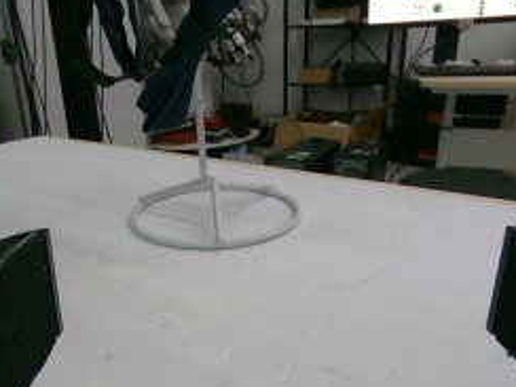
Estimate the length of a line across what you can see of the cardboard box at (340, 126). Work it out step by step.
Physical span ~ 61.0 cm
Endpoints: (276, 133), (382, 123)
Span in pixels = sqrt((382 - 276)**2 + (133 - 123)**2) = 106 px
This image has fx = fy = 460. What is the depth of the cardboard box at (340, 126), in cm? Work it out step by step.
Distance from the camera = focal length * physical span / span in pixels = 460 * 61.0 / 106 = 264.7 cm
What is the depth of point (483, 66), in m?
1.395
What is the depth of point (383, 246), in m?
0.310
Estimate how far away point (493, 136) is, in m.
1.636
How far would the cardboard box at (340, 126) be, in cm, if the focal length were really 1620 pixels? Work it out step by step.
Distance from the camera = focal length * physical span / span in pixels = 1620 * 61.0 / 106 = 932.3 cm
